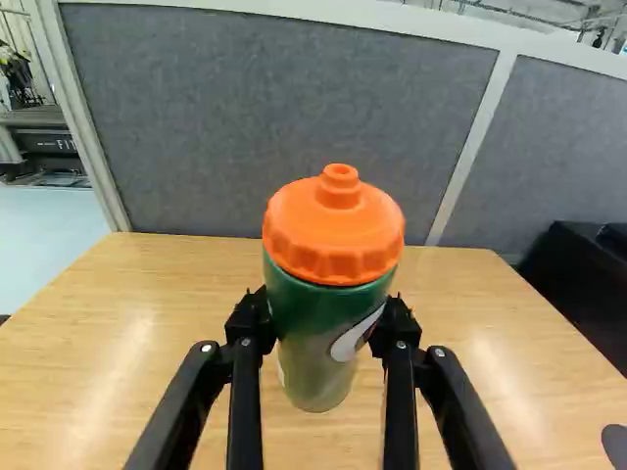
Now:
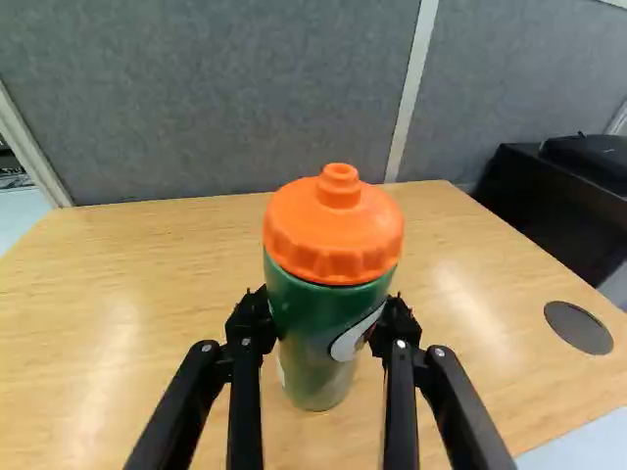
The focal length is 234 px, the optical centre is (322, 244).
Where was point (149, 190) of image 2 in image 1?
[201, 226]
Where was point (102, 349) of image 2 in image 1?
[138, 401]
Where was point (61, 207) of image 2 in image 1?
[119, 231]
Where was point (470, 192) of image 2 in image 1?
[514, 264]
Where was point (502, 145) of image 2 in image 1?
[555, 222]
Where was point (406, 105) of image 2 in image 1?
[458, 175]
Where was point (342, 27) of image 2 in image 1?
[406, 105]
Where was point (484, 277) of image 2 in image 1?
[537, 382]
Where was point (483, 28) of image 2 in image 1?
[547, 113]
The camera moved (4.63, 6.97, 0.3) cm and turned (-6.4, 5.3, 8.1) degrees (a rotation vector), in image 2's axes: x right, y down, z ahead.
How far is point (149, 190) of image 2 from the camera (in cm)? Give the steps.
In image 1: (201, 226)
Lens distortion: small
Corrected for the turn = (201, 226) rotated by (6.4, -5.3, -8.1) degrees = (167, 218)
Disparity in y = 218 - 190 = 28 px
Pixels from centre = 218 - 244 = -26 px
Depth = (focal length * move down - pixels from centre * move ahead) / disparity = (234 * 6.97 - (-26) * 0.3) / 28 = (1630.98 - (-7.8)) / 28 = 1638.78 / 28 = 58.5 cm
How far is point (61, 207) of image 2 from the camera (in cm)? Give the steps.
In image 1: (119, 231)
Lens distortion: too large to triangulate
Depth by eye ≈ 54.4 cm
